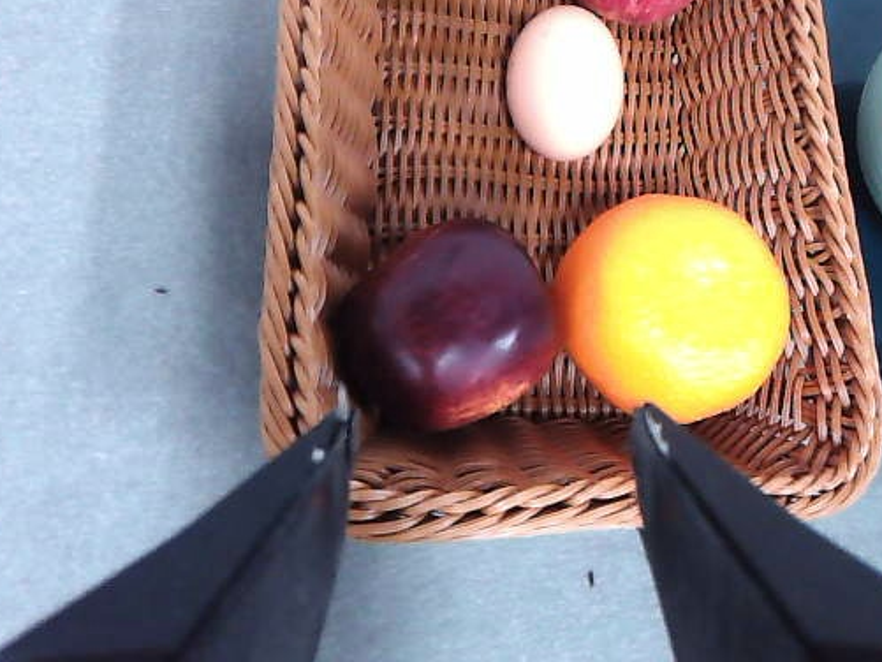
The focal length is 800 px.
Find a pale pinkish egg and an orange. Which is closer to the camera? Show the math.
Pale pinkish egg: at (564, 64), depth: about 28.7 cm
Orange: at (669, 287), depth: about 24.8 cm
Depths: 24.8 < 28.7
Answer: orange
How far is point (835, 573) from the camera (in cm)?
8.0
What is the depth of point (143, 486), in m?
0.260
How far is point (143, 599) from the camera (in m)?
0.076
